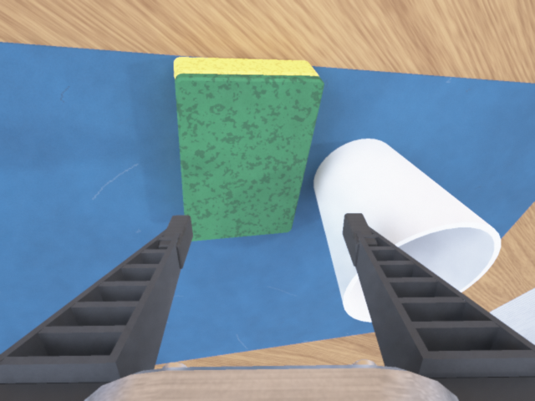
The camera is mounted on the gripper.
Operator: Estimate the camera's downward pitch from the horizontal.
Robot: 45 degrees.
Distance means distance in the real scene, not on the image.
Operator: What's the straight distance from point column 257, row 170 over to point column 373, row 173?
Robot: 6.2 centimetres.
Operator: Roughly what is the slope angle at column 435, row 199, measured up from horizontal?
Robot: 82 degrees.
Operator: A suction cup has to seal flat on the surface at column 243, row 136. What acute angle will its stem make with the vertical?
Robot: 0 degrees.
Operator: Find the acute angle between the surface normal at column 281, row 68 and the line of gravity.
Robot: 88 degrees.
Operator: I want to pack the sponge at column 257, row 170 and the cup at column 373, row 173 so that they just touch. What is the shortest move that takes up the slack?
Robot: 1.5 centimetres.
